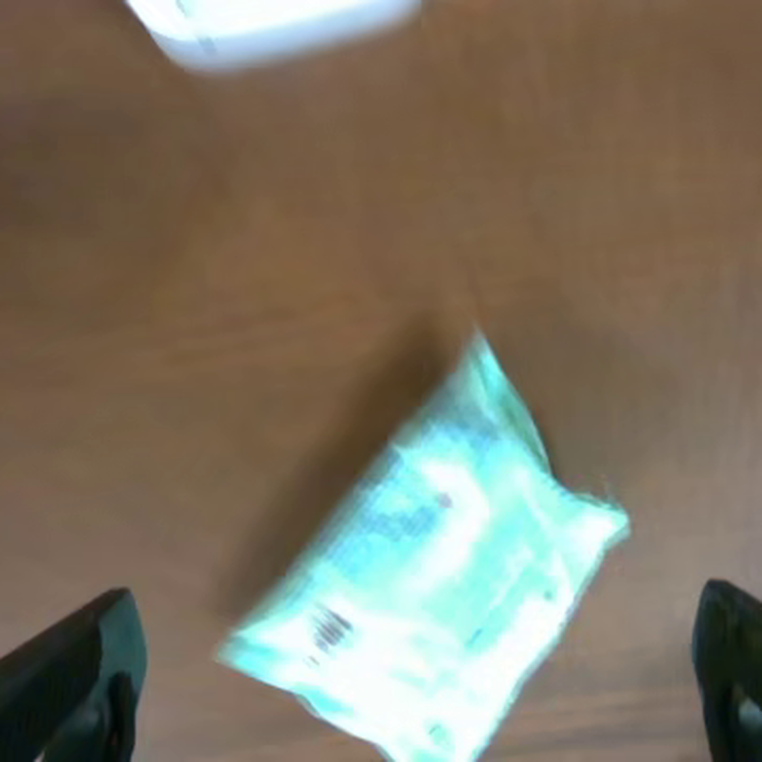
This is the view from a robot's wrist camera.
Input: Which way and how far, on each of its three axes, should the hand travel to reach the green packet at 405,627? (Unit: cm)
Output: To get to the green packet at 405,627: 0.5 cm to the left, 8.7 cm down and 8.4 cm forward.
